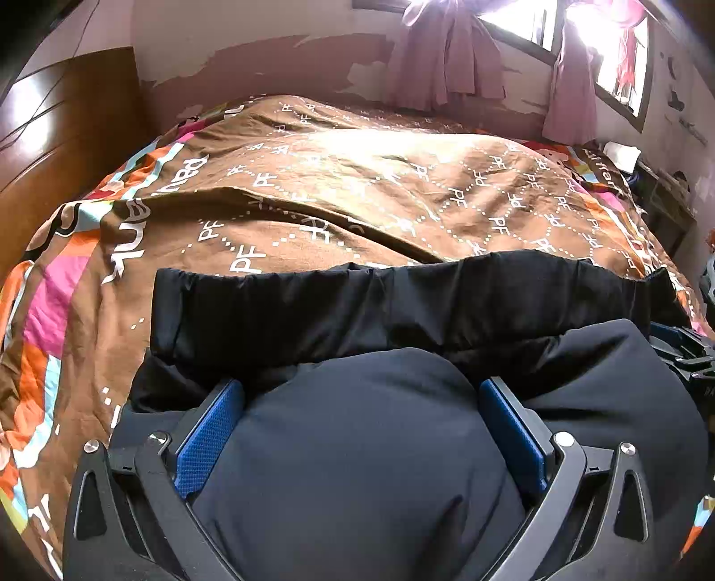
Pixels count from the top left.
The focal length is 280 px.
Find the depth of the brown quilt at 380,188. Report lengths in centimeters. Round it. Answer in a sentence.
The estimated depth of the brown quilt at 380,188 from the camera is 31 centimeters.
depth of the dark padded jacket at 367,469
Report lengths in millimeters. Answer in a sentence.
Looking through the camera, the dark padded jacket at 367,469 is about 76 millimeters away.
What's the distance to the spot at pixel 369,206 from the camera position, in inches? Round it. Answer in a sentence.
Seen from the camera, the spot at pixel 369,206 lies at a depth of 11 inches.
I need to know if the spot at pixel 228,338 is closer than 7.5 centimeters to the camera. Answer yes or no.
No
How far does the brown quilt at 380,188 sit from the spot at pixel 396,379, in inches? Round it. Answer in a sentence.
Between the spot at pixel 396,379 and the brown quilt at 380,188, the distance is 10 inches.
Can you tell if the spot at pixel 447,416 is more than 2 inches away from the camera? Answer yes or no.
Yes
